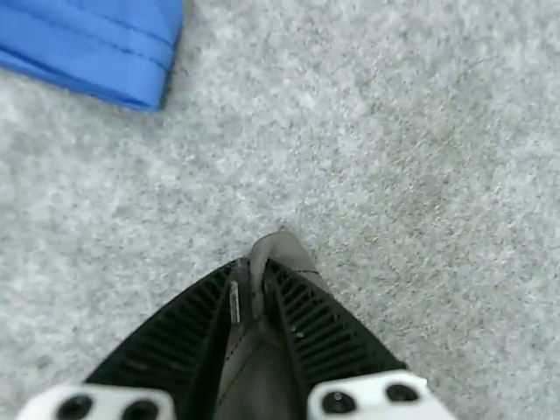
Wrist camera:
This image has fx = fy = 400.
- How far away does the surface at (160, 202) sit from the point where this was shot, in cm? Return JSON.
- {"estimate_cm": 11.8}
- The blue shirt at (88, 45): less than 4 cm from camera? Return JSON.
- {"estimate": false}
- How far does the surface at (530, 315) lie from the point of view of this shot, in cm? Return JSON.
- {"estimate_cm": 16.1}
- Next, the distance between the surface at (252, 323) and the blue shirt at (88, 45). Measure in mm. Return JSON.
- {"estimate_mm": 88}
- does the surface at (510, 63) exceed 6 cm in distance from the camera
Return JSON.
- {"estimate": true}
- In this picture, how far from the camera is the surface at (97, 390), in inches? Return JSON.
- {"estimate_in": 2.9}
